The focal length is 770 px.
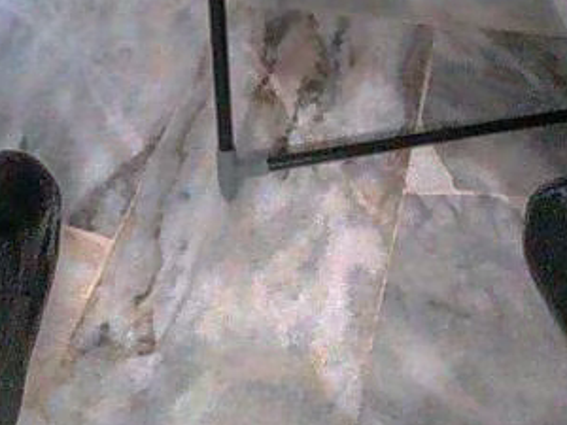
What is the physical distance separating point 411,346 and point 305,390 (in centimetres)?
12.6

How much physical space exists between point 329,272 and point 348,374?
118 millimetres

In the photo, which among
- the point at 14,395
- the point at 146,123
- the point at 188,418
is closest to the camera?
the point at 14,395

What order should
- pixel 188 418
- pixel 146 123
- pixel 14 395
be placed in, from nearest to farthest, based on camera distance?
pixel 14 395 → pixel 188 418 → pixel 146 123

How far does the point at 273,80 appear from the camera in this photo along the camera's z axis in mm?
1009

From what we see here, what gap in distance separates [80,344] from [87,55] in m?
0.398

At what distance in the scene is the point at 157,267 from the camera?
849mm

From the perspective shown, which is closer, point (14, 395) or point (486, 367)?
point (14, 395)

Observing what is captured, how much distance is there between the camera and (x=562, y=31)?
1.118 metres

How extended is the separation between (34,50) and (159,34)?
0.166 metres

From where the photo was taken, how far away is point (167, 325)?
0.816 metres

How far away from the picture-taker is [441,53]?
3.498 ft

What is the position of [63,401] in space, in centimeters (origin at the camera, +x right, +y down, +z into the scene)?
(-21.8, 18.7, 76.5)

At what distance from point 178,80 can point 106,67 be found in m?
0.096

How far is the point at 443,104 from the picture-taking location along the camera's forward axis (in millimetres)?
1018

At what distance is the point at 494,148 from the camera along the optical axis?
989 millimetres

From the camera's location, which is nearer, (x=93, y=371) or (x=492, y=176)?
(x=93, y=371)

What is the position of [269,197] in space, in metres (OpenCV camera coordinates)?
(-0.017, -0.018, 0.912)

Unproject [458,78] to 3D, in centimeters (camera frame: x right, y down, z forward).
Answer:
(23.7, -18.3, 104.6)

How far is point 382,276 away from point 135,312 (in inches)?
10.88

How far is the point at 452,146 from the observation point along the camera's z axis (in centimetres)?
98.5

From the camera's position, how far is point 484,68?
106.0 cm
